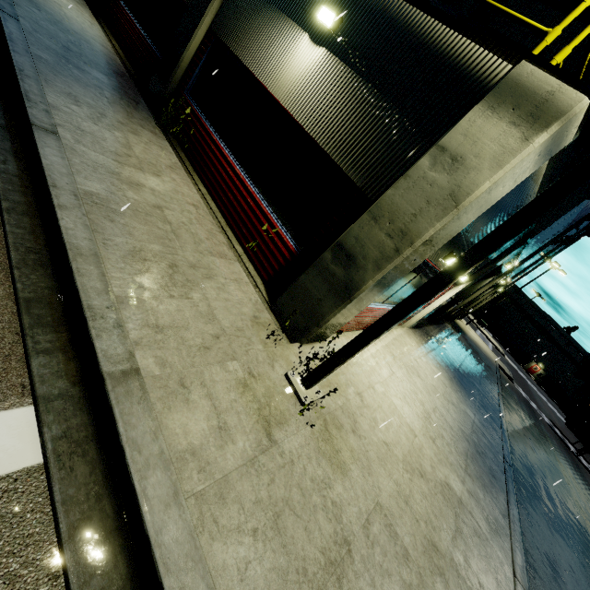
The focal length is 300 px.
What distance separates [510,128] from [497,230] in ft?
5.23

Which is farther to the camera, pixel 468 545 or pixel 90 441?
pixel 468 545

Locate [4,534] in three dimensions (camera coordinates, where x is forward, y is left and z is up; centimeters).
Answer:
(183, 180, -148)

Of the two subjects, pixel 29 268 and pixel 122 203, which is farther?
pixel 122 203

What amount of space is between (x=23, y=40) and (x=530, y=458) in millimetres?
20992

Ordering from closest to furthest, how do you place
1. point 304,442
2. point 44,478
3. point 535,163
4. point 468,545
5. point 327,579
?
1. point 44,478
2. point 327,579
3. point 304,442
4. point 535,163
5. point 468,545

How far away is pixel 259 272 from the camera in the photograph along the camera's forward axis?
6133 millimetres

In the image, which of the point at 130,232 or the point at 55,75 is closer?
the point at 130,232

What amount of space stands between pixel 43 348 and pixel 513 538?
8.66m

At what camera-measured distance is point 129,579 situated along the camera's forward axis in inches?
79.5

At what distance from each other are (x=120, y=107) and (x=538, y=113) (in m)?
7.82

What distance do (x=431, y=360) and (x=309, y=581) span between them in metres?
9.92

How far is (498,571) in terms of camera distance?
486cm

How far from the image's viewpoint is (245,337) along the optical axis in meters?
4.31

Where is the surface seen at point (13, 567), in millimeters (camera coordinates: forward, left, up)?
(1770, 1689, -1634)

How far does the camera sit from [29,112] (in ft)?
13.9

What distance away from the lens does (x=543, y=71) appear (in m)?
3.55

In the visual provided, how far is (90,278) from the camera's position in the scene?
3119 mm

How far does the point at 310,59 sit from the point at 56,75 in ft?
15.9

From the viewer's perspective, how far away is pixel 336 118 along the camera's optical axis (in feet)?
17.5

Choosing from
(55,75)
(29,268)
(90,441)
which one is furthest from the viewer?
(55,75)

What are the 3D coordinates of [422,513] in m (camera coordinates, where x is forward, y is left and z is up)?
(4.46, -1.93, -3.31)

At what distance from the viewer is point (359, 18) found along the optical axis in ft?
17.0
